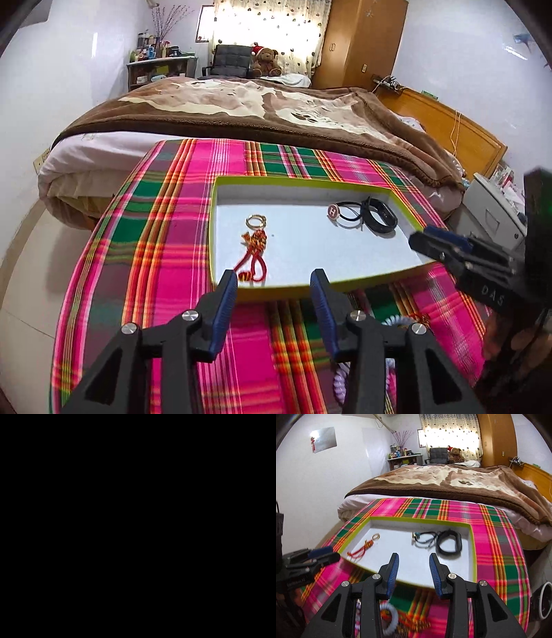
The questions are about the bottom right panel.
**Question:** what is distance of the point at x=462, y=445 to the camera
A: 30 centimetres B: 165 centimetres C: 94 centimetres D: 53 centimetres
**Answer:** B

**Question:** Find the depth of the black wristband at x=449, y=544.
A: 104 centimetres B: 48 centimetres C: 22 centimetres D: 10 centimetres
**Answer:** C

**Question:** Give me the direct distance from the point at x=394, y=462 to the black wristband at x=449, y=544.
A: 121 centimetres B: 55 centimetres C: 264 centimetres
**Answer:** C

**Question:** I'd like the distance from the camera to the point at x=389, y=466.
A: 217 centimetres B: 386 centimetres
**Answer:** A

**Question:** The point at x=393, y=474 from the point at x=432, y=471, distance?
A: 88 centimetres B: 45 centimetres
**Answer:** B

